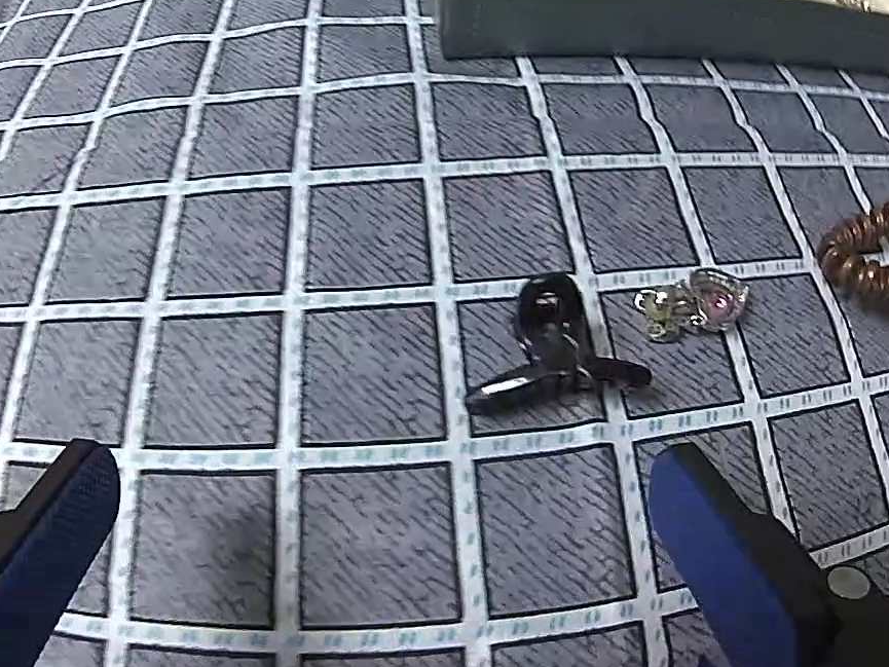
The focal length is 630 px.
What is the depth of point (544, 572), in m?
0.122
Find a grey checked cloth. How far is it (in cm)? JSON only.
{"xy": [376, 638], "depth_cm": 11.5}
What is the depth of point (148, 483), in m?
0.136
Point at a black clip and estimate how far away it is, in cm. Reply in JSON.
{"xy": [554, 332], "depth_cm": 13.8}
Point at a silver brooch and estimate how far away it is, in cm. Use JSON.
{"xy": [713, 299], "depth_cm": 15.4}
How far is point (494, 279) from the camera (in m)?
0.166
